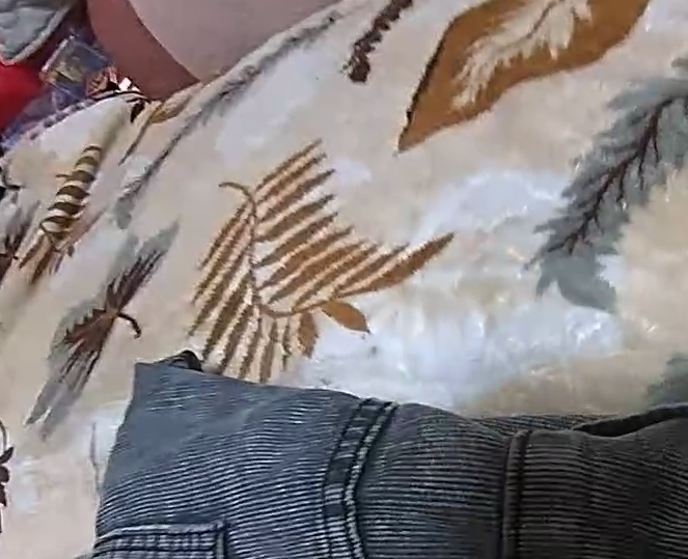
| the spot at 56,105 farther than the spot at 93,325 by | 278 mm |
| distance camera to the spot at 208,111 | 513 mm |
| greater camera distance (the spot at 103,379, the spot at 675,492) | the spot at 103,379 |
